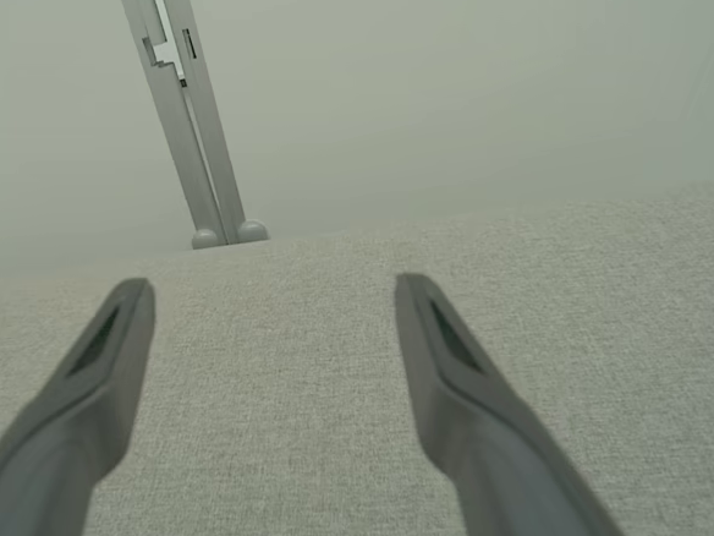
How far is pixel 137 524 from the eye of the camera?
24.7 cm

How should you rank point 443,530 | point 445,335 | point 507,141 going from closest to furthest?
point 445,335 → point 443,530 → point 507,141

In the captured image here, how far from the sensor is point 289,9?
26.54 inches

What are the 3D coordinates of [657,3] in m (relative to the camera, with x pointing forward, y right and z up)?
(0.691, 0.318, 0.284)

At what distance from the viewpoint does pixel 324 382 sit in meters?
0.309

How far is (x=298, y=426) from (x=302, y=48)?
52.9 centimetres

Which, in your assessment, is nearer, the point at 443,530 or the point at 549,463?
the point at 549,463

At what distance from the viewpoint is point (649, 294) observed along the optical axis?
1.128 ft

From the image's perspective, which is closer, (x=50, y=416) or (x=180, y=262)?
(x=50, y=416)

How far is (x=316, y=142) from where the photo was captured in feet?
2.475

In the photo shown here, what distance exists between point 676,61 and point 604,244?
1.454 feet

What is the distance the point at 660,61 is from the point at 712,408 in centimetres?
56.7

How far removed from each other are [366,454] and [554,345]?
0.366ft

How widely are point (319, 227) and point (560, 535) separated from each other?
2.466 feet

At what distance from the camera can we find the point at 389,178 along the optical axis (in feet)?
2.563

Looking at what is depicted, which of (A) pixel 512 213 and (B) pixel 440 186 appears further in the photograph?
(B) pixel 440 186

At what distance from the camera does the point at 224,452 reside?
27.5 centimetres

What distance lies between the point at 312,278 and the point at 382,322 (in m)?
0.075

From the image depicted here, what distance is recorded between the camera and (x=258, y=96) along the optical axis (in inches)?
28.47

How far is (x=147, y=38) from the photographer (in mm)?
683

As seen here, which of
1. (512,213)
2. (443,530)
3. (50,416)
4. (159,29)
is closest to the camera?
(50,416)

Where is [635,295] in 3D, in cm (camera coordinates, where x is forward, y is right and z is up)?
(34.3, 14.3, -1.4)

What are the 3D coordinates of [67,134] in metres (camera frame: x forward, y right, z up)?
(0.733, -0.374, 0.175)
